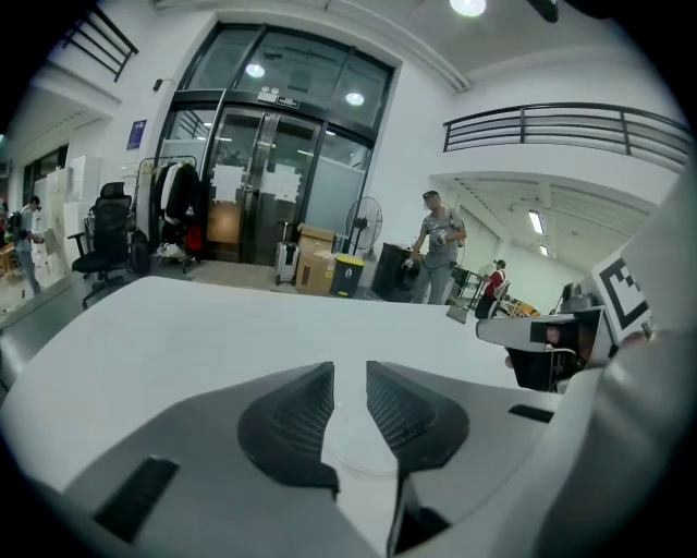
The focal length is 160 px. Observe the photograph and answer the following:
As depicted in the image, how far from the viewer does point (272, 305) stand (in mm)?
368

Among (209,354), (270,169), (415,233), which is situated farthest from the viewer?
(415,233)

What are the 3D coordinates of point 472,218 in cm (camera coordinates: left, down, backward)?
(-320.2, -163.9, -348.4)

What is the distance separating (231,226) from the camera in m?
2.185

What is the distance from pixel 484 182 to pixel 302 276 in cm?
369.3

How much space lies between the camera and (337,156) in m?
2.347

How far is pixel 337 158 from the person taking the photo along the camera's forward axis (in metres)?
2.362

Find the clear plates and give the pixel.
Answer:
(363,463)

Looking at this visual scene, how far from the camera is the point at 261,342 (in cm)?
25.8

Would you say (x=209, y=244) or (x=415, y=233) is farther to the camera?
(x=415, y=233)

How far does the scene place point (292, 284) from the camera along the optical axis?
2190 millimetres

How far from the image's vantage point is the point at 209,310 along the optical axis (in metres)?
0.283

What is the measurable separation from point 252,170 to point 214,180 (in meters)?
0.603

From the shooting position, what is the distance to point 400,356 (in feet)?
1.012

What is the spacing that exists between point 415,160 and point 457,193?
1.418m

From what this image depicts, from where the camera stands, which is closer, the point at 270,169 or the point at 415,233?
the point at 270,169

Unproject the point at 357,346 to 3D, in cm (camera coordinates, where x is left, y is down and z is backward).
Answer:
(-2.1, 12.7, -31.5)

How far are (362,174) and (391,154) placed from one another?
0.617 metres
